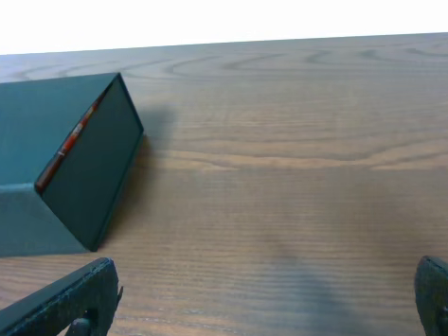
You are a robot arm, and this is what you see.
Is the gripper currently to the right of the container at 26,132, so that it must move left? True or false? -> true
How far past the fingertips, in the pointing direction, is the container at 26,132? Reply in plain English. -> 17.3 cm.
